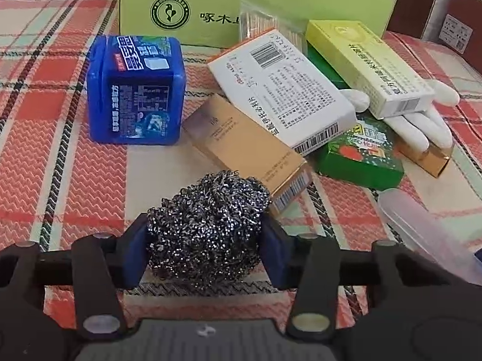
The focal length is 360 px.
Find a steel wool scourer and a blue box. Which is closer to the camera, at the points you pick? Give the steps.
Steel wool scourer: pixel (210, 226), depth ≈ 13.0 cm
Blue box: pixel (134, 91), depth ≈ 19.6 cm
Depths: 13.0 < 19.6
Closer to the camera: steel wool scourer
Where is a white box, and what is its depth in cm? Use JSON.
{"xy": [286, 93], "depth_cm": 22.4}
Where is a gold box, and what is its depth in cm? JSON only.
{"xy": [249, 145], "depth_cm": 19.7}
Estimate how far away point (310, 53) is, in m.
0.31
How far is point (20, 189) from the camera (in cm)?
18.1
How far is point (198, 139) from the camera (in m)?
0.21
